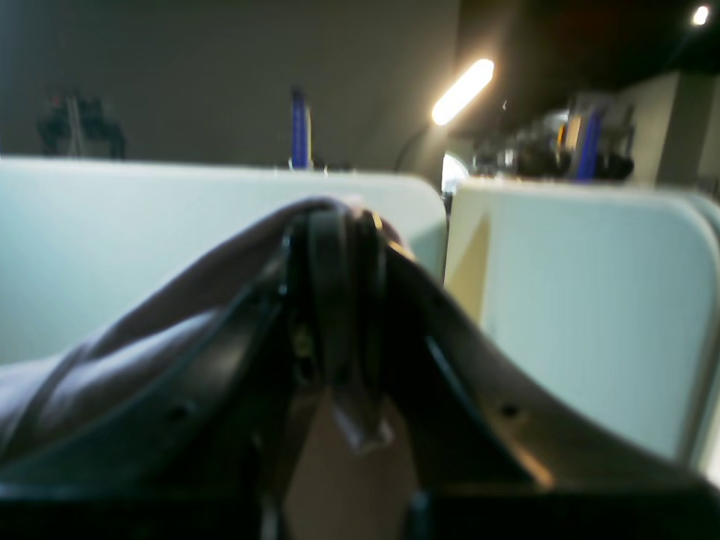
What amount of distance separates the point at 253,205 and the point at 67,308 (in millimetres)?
345

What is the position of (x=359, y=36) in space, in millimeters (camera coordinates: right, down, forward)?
(-5, -1315, 2313)

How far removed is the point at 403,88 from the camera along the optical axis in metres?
2.377

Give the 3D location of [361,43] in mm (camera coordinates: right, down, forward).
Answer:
(8, -1277, 2321)

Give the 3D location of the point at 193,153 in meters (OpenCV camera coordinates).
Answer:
(-0.952, -0.666, 2.323)

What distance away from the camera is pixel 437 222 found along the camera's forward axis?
24.84 inches

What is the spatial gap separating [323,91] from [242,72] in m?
0.463

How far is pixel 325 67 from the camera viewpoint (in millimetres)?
2324

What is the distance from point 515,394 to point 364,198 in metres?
0.572

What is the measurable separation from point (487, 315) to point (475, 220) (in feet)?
0.487

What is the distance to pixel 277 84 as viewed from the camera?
2.316 metres

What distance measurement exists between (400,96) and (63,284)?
2.146 metres

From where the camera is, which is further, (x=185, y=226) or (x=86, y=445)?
(x=185, y=226)

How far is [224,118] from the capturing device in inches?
91.14

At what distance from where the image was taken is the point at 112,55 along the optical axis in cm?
220.9

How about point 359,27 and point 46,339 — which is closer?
point 46,339

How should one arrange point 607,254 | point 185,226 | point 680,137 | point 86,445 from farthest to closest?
point 680,137 > point 185,226 > point 607,254 > point 86,445

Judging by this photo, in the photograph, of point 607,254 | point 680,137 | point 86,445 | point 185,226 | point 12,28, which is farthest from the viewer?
point 680,137

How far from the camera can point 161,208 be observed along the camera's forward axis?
61.7 centimetres

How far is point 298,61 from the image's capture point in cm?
230.7

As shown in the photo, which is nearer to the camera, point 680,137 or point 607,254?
point 607,254

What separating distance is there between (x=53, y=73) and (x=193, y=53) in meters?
0.771

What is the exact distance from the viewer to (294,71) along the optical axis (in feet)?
7.591
